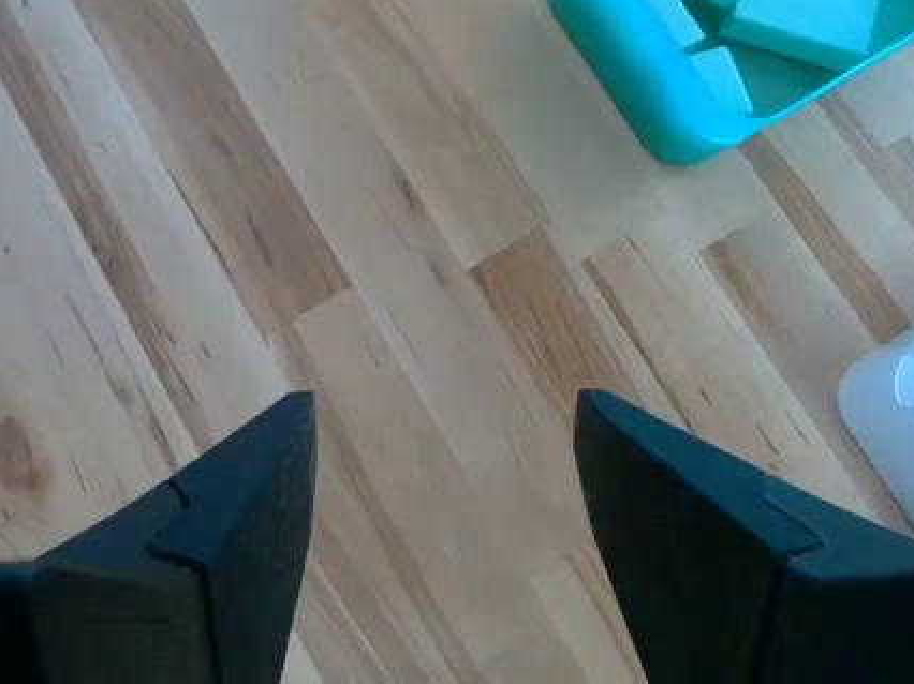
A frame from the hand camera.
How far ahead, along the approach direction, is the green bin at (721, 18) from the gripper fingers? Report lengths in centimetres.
23.3 cm.
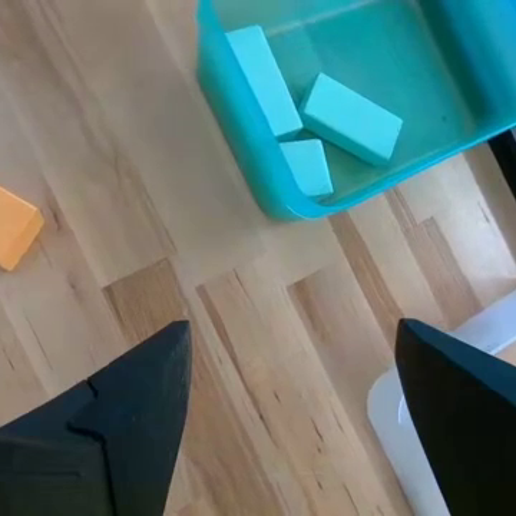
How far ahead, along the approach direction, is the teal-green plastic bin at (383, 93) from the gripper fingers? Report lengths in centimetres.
22.5 cm.
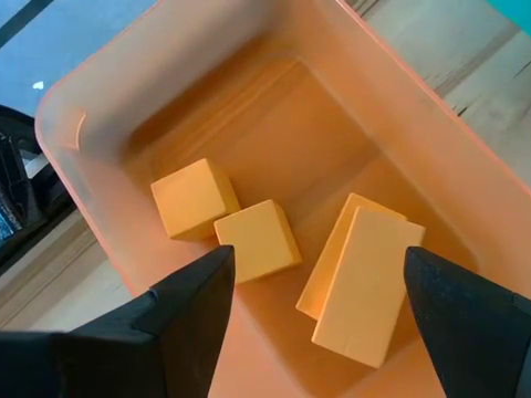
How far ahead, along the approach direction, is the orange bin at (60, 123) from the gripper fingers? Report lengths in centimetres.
6.2 cm.
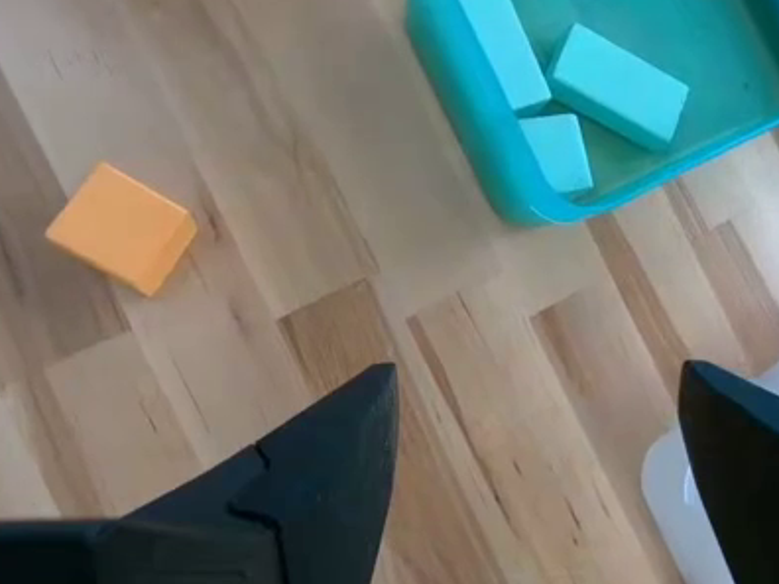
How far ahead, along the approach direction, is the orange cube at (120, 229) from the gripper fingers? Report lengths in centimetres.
9.5 cm.
